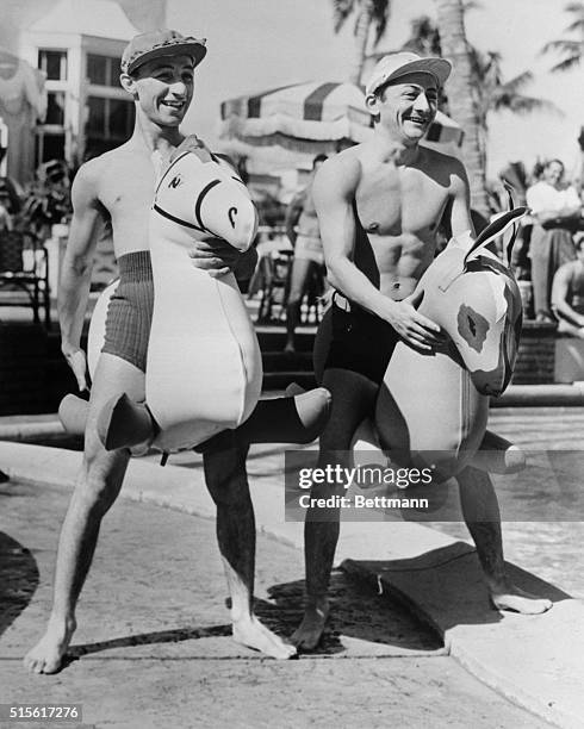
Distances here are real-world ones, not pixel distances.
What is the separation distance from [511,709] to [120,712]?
89cm

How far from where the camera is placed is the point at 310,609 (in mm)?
3242

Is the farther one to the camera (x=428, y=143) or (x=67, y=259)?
(x=428, y=143)

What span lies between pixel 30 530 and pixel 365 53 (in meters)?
2.13

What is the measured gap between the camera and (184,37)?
2.89 meters

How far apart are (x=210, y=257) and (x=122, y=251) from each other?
1.09 ft

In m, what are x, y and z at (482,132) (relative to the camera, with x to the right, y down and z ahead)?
(0.81, -0.99, 5.15)

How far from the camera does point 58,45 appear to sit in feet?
14.8

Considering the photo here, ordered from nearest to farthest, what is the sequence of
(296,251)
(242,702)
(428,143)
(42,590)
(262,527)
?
1. (242,702)
2. (42,590)
3. (262,527)
4. (428,143)
5. (296,251)

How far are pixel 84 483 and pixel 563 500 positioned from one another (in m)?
2.88

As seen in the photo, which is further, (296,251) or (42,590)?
(296,251)

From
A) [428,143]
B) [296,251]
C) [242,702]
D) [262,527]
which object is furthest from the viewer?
[296,251]

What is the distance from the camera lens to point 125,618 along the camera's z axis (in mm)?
3391

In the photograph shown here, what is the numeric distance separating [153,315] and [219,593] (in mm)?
1199

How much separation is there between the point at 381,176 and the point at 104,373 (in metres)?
0.90

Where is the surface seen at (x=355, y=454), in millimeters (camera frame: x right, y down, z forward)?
(169, 238, 3201)

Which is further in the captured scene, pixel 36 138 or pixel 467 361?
pixel 36 138

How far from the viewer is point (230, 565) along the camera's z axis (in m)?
3.13

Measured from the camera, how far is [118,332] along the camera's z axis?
9.52 feet

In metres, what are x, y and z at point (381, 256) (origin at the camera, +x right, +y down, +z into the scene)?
(0.24, -0.29, 3.20)

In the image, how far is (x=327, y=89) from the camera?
14.5ft

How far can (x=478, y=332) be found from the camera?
294 centimetres

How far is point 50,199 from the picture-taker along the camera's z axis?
209 inches
